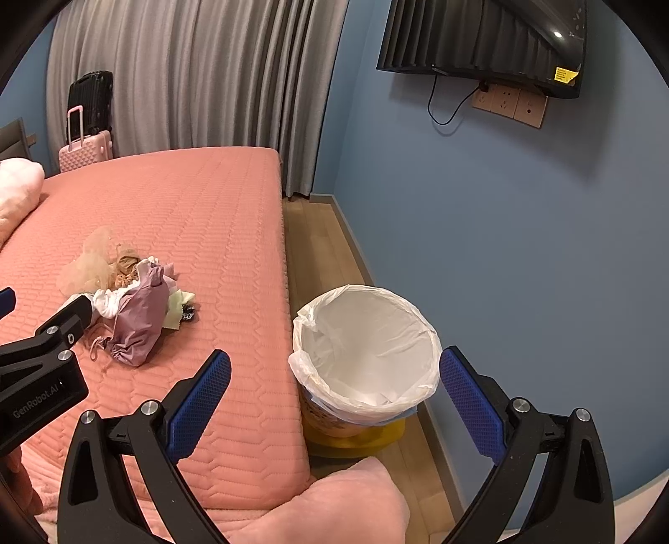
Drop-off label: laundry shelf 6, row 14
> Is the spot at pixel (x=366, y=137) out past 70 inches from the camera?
no
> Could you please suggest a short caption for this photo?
Robot gripper in a blue-walled bedroom
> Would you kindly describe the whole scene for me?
A bed with a pink quilted cover fills the left side, with a small pile of crumpled fabric items on it. Beside it, a bin with a white liner stands on the wooden floor next to a blue wall, where a black screen is mounted. Grey curtains and two suitcases are at the back, and black gripper arms with blue pads reach in from the front.
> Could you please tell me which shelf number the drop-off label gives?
The label gives shelf 6.
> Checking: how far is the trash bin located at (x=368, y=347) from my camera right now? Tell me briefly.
Depth: 22.0 inches.
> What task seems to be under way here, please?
Tidying up a bedroom
